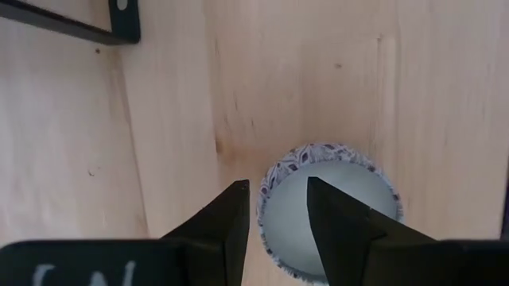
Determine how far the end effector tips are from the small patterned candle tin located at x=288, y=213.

around 1.3 cm

